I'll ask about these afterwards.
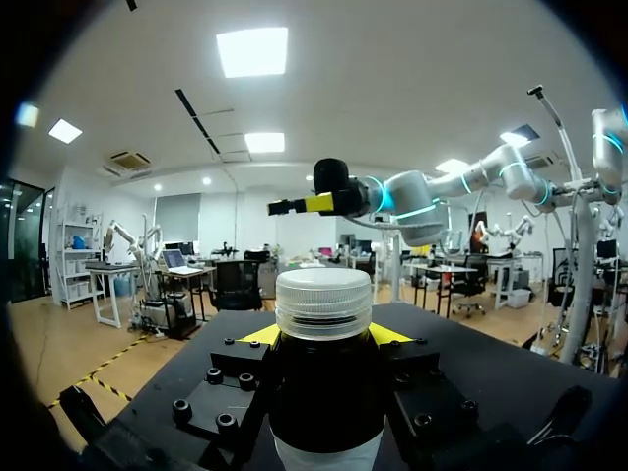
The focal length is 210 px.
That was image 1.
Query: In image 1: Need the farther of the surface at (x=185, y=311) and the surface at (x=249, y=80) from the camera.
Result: the surface at (x=185, y=311)
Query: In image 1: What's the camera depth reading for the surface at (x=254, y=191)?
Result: approximately 4.10 meters
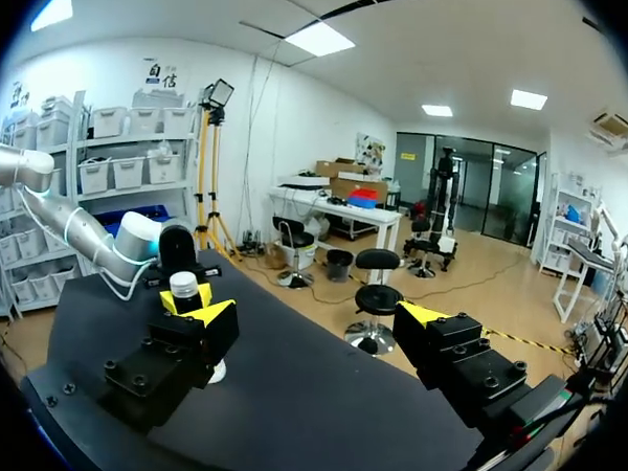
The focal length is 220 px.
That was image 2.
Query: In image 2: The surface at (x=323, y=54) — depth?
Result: approximately 2.12 meters
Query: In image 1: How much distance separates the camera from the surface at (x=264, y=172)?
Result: approximately 3.40 meters
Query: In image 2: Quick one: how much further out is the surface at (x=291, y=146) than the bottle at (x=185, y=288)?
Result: approximately 2.69 meters
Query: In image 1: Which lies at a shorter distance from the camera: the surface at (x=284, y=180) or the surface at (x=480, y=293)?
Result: the surface at (x=480, y=293)
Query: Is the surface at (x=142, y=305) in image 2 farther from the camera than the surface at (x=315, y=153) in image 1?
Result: no
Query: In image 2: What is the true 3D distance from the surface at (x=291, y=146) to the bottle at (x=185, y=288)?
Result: approximately 3.00 meters
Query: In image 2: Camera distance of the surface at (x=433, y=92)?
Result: approximately 2.67 meters
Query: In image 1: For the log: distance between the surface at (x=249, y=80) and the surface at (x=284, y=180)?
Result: approximately 2.47 meters
